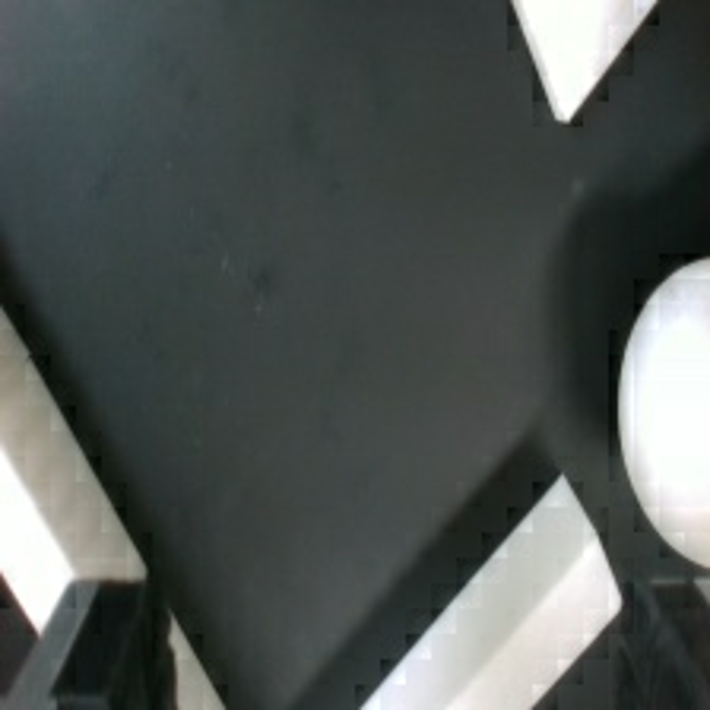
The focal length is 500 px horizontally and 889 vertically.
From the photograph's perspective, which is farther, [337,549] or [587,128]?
[337,549]

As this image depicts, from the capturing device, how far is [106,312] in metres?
0.19

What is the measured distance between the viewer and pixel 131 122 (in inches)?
7.00

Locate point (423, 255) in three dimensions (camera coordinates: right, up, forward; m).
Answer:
(0.024, 0.020, 0.191)

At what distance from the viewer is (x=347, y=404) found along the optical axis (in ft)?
0.65

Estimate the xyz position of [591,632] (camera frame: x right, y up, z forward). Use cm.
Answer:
(8.4, -5.8, 18.2)

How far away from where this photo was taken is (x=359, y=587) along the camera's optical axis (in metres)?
0.21

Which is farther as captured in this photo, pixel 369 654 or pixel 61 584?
pixel 369 654

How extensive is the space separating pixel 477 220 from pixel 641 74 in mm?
66

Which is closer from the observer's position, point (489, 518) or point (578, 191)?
point (578, 191)

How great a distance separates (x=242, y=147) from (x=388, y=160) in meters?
0.05

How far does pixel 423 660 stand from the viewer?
20.5cm

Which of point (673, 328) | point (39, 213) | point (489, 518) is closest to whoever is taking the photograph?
point (673, 328)

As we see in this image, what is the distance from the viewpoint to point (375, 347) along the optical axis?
0.641 ft

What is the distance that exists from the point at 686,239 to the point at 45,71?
0.781 ft

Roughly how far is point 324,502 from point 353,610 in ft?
0.10

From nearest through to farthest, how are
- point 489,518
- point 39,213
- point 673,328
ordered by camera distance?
1. point 673,328
2. point 39,213
3. point 489,518

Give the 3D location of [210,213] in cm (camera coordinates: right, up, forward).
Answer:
(-5.5, 2.8, 18.4)

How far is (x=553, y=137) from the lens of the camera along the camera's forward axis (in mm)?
186

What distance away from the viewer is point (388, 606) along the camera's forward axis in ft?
0.70

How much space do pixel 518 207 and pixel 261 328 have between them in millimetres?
101

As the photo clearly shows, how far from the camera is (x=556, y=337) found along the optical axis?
19.8 centimetres
